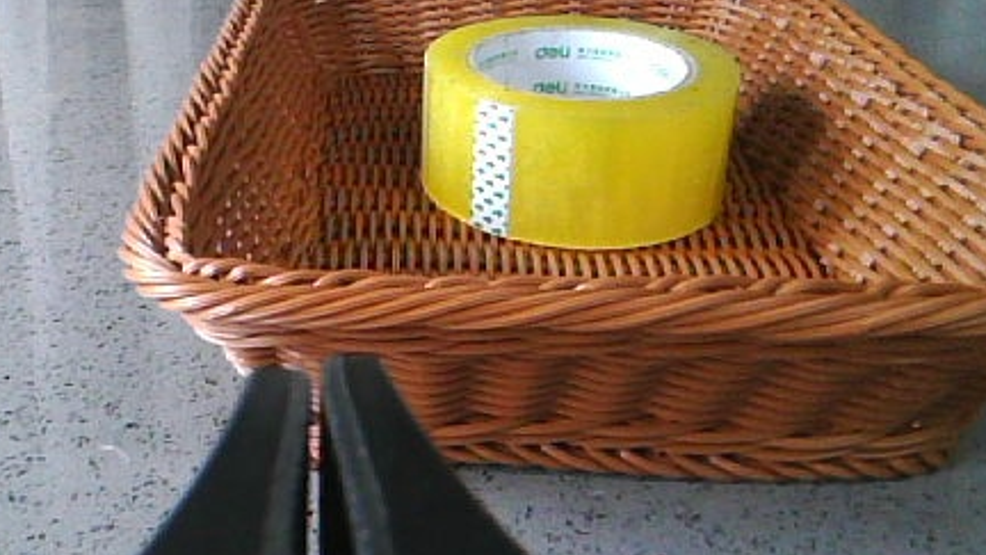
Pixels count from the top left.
Q: checking depth order, the brown basket or the tape nearer the camera?
A: brown basket
Q: More than 4.5 cm wide: is that true of the tape? Yes or no?
A: Yes.
